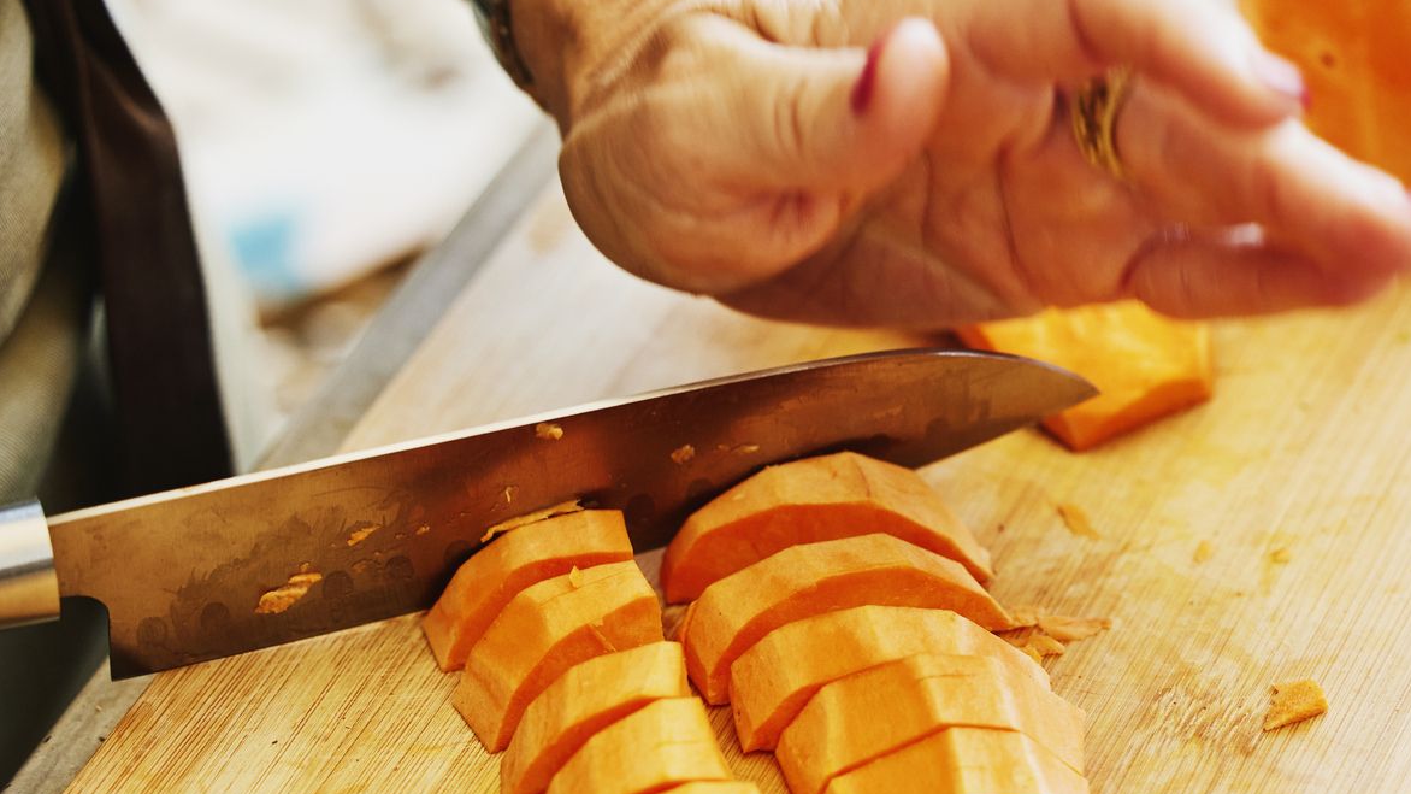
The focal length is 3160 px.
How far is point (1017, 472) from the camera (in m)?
0.649
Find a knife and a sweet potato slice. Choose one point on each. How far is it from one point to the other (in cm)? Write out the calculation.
Knife: pixel (455, 500), depth ≈ 60.4 cm
Sweet potato slice: pixel (813, 518), depth ≈ 61.1 cm
Offset across the image ≈ 6.8 cm
Depth offset = 61.1 - 60.4 = 0.7 cm
Distance = √(offset across the image² + depth offset²) = √(6.8² + 0.7²) = 6.8 cm
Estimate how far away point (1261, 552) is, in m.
0.626
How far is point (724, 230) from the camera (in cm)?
60.8
